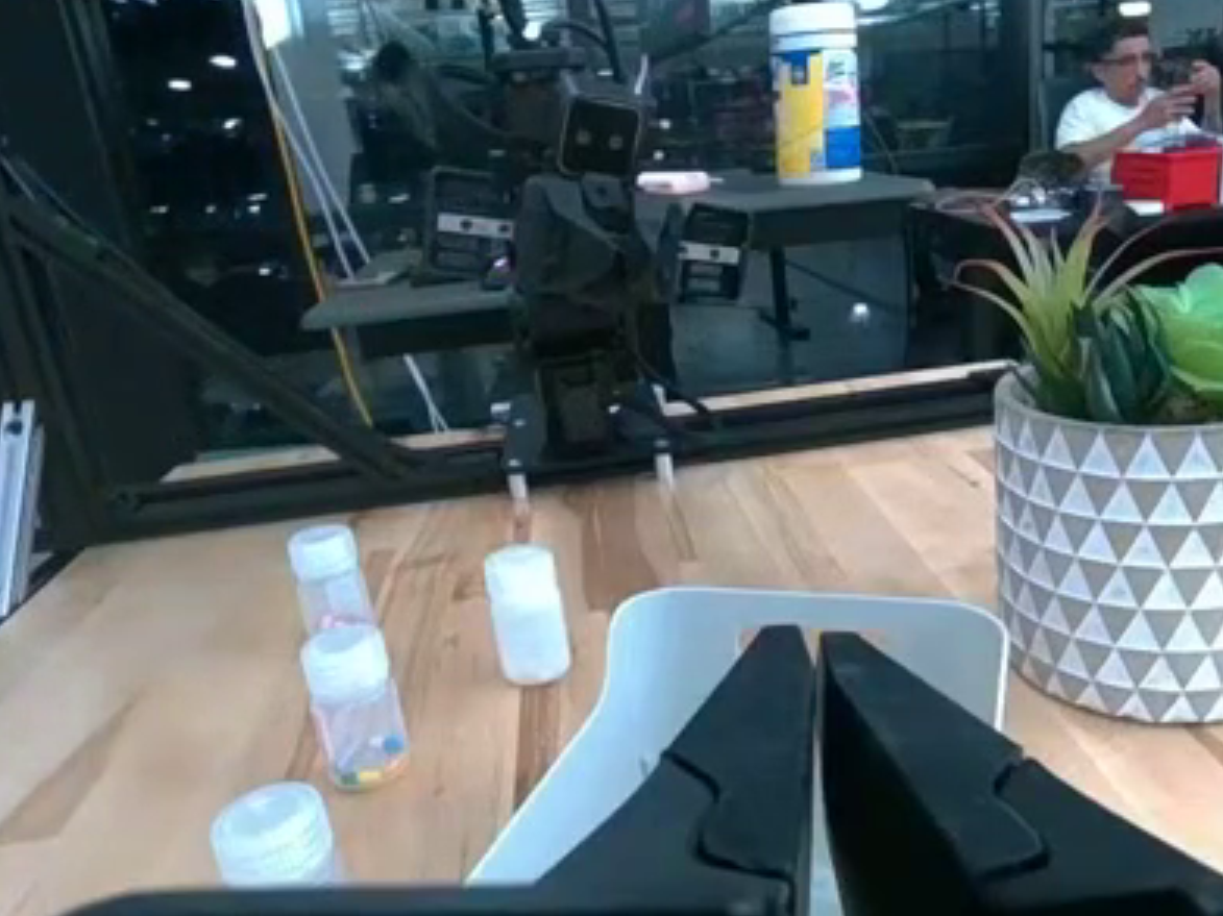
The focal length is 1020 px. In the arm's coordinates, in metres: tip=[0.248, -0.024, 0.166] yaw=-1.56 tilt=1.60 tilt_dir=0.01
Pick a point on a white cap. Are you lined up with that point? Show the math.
White cap: pixel (267, 833)
Going straight down, the gripper lands: below the image
Offset right in the image: about -0.161 m
Offset up in the image: about 0.152 m
Image right, in the arm's axes = (cos(yaw), sin(yaw)) = (cos(-1.56), sin(-1.56)) = (0.011, -1.000)
Image up, in the arm's axes = (-sin(yaw), cos(yaw)) = (1.000, 0.011)
Move = offset right * image right + offset up * image up = -0.161 * (0.011, -1.000) + 0.152 * (1.000, 0.011) = (0.150, 0.163) m
Target = tip + move = (0.248, -0.024) + (0.150, 0.163) = (0.398, 0.139) m
Distance to move = sqrt(0.150^2 + 0.163^2) = 0.222 m
Lined up (within 0.02 m)? 0.222 >= 0.02, so no
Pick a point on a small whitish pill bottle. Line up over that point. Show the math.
Small whitish pill bottle: pixel (345, 661)
Going straight down, the gripper lands: below the image
Offset right in the image: about -0.178 m
Offset up in the image: about 0.263 m
Image right, in the arm's axes = (cos(yaw), sin(yaw)) = (cos(-1.56), sin(-1.56)) = (0.011, -1.000)
Image up, in the arm's axes = (-sin(yaw), cos(yaw)) = (1.000, 0.011)
Move = offset right * image right + offset up * image up = -0.178 * (0.011, -1.000) + 0.263 * (1.000, 0.011) = (0.261, 0.181) m
Target = tip + move = (0.248, -0.024) + (0.261, 0.181) = (0.509, 0.157) m
Distance to move = sqrt(0.261^2 + 0.181^2) = 0.318 m
Already lined up (within 0.02 m)? 0.318 >= 0.02, so no
